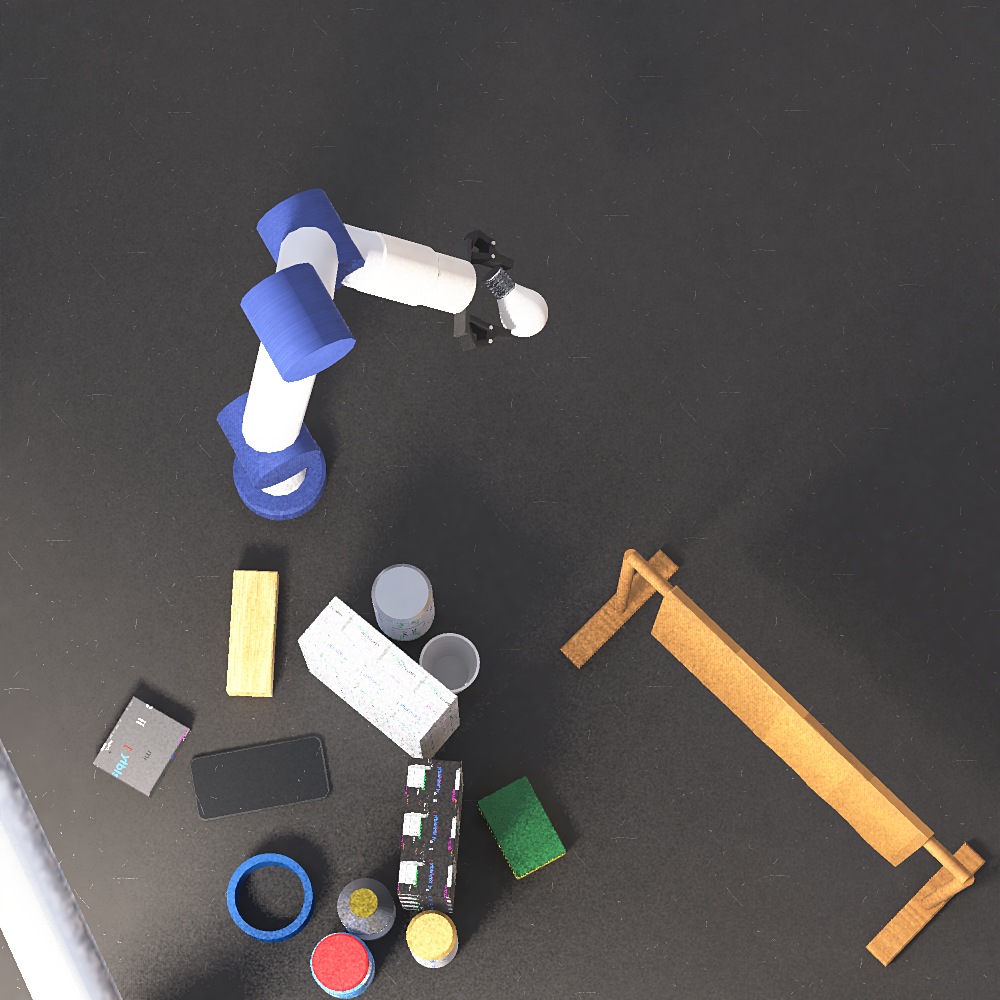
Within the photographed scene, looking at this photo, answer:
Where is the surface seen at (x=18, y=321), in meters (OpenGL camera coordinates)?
(-0.551, 0.204, -3.540)

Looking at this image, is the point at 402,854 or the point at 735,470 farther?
the point at 735,470

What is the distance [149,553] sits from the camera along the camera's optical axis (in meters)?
3.483

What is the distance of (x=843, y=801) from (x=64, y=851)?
33.92 inches

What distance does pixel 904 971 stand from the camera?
3.385m

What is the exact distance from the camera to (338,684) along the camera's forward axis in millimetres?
3337

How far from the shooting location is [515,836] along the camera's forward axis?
11.118 ft

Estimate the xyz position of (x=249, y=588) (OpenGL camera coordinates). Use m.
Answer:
(-0.278, -0.098, -3.440)

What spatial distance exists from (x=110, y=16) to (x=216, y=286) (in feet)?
1.157

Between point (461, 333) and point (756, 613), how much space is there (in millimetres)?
491

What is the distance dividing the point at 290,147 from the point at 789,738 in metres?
0.934

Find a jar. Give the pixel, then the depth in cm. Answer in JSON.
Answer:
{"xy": [342, 965], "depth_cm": 327.1}

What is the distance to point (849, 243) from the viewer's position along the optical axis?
11.678 ft

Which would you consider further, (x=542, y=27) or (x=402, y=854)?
(x=542, y=27)

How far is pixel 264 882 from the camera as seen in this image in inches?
134.05

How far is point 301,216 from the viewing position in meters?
3.125

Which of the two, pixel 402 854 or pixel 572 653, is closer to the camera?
pixel 402 854

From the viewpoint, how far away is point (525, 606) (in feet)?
11.384
